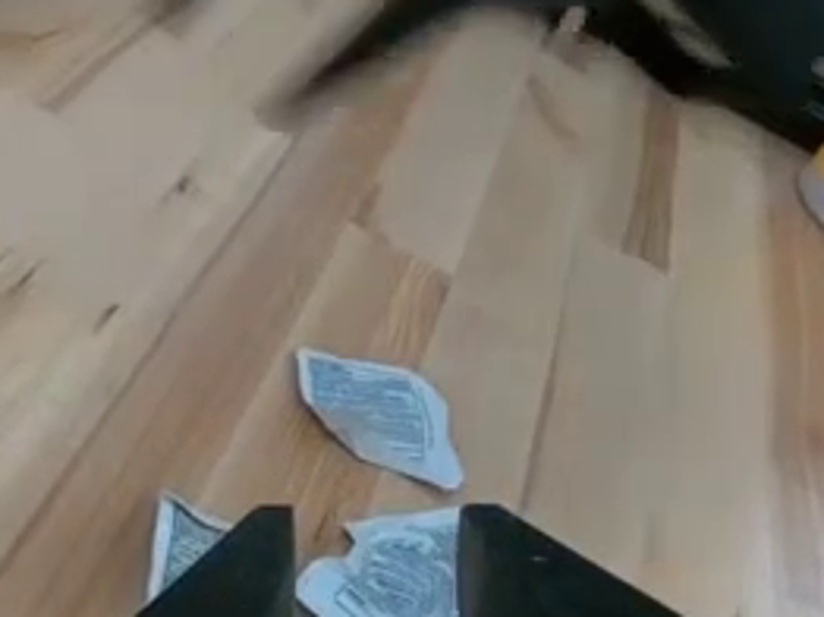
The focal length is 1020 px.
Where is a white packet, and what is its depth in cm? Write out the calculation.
Location: (378, 404)
Opposite edges: (299, 384), (447, 438)
Apparent size = √((447 − 299)² + (438 − 384)²) = 158 px
Physical size ≈ 4.9 cm
Distance from the camera = focal length × physical size ÷ apparent size = 1020 × 4.9 ÷ 158 = 31.6 cm
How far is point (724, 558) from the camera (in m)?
0.33
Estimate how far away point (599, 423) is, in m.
0.35
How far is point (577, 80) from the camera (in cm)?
54.1
